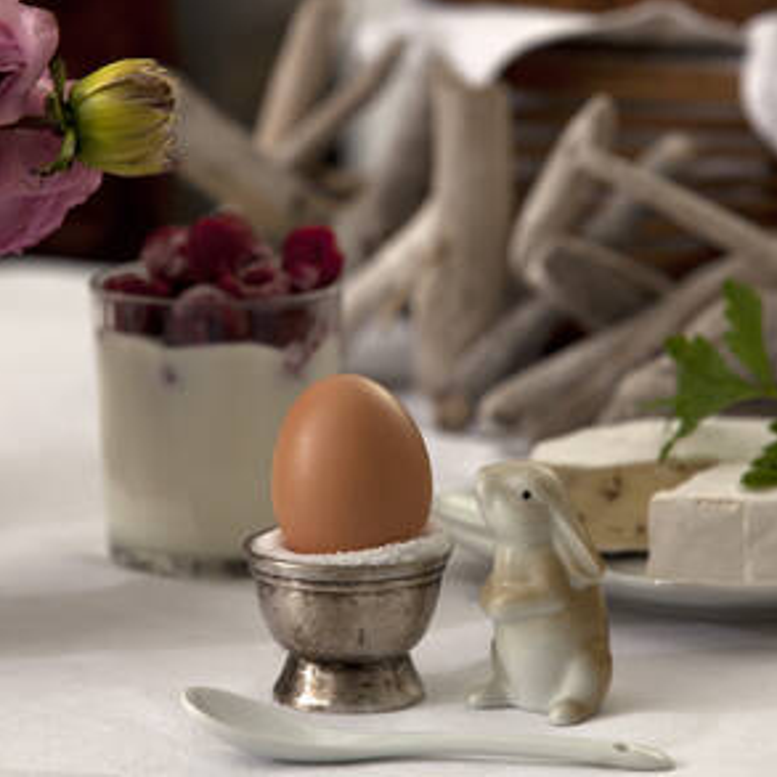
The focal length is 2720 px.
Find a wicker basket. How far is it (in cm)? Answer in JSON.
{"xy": [658, 112], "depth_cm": 124.9}
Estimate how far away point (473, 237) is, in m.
1.12
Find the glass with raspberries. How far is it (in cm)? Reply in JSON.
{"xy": [205, 383], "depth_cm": 85.4}
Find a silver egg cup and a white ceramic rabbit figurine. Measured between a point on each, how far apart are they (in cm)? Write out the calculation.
Silver egg cup: at (346, 629), depth: about 72.0 cm
White ceramic rabbit figurine: at (542, 597), depth: about 71.5 cm
Gap in the image plane: about 5.2 cm
Depth gap = 72.0 - 71.5 = 0.5 cm
Distance = sqrt(gap in the image plane^2 + depth gap^2) = sqrt(5.2^2 + 0.5^2) = 5.2 cm
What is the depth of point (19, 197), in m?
0.75
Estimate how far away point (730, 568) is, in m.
0.79
